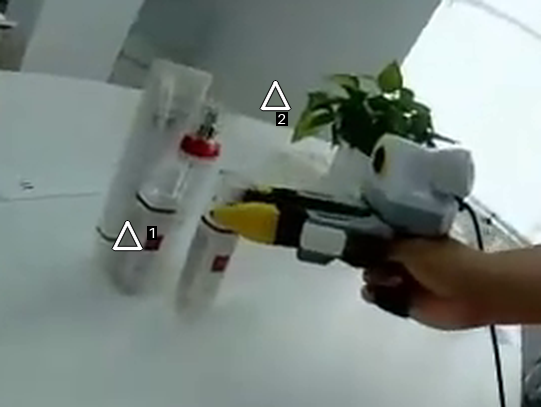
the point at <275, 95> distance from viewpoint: 9.3 ft
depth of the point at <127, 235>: 1.1 ft
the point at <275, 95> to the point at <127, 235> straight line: 8.6 ft
